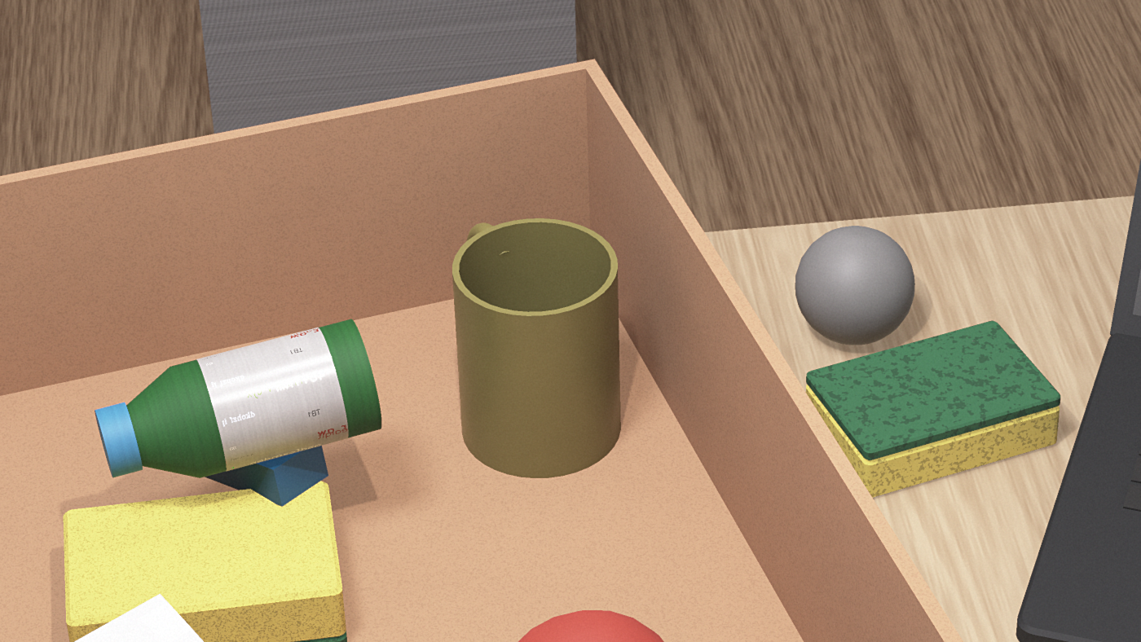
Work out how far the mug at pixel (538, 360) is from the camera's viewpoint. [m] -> 1.34 m
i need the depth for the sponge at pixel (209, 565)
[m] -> 1.29 m
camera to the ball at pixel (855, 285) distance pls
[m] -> 1.42 m
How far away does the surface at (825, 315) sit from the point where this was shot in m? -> 1.43 m
